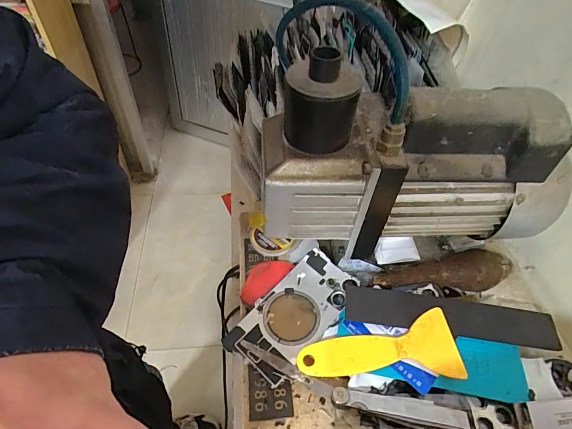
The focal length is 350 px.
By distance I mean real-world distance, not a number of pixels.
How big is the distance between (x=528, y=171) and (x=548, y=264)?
212 millimetres

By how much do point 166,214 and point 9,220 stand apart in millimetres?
1622

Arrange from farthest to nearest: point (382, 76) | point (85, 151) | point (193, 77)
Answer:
point (193, 77)
point (382, 76)
point (85, 151)

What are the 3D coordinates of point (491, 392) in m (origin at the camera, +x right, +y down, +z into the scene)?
(0.169, 0.147, 0.288)

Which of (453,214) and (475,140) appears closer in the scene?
(475,140)

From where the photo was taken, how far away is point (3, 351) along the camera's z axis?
0.162 meters

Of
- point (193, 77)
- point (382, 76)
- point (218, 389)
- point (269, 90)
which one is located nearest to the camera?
point (269, 90)

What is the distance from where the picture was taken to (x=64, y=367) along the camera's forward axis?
0.572 feet

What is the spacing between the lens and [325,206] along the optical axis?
0.294 meters

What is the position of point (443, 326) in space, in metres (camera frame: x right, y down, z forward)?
(0.139, 0.099, 0.309)

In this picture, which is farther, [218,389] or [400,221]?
[218,389]

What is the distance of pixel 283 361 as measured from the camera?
0.302 m

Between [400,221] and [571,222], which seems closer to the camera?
[400,221]

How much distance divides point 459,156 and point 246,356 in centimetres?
25.0

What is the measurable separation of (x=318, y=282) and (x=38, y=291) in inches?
9.14

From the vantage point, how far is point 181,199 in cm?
182.6

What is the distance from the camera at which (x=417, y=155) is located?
0.288 meters

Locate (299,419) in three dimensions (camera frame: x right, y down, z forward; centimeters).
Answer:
(1.1, 16.4, 28.0)

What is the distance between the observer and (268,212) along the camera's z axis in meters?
0.298

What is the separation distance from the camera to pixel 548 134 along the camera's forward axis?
10.62 inches

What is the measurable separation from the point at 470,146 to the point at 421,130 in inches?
2.00

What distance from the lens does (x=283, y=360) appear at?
30.3 centimetres

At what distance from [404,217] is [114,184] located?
257 mm
